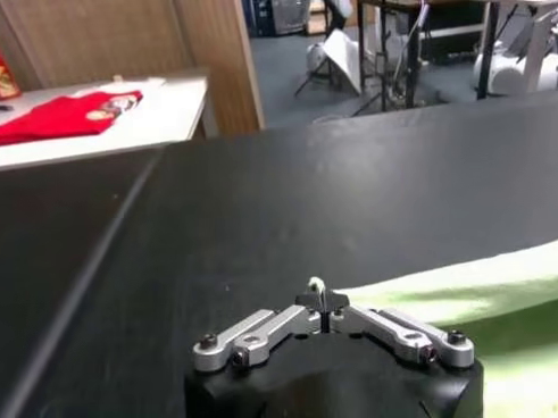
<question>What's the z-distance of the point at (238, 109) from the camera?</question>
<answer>3.8ft</answer>
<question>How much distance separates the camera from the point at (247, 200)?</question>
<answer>1.5ft</answer>
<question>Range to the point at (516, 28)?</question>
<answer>9.6ft</answer>
